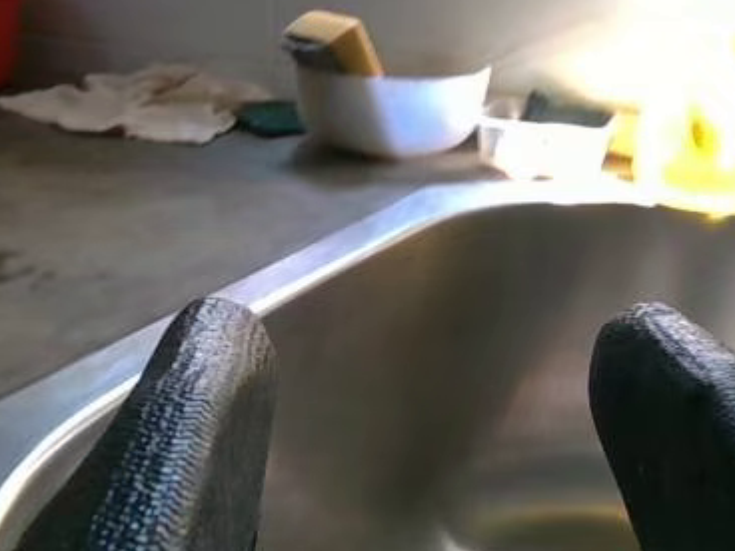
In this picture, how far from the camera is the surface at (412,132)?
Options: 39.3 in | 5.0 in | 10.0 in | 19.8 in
19.8 in
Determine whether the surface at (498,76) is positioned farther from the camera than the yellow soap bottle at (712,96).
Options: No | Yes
Yes
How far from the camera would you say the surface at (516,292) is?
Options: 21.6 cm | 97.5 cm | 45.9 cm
45.9 cm
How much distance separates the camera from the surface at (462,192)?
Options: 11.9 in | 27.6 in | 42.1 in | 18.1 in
18.1 in
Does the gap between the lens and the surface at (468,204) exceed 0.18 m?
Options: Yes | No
Yes
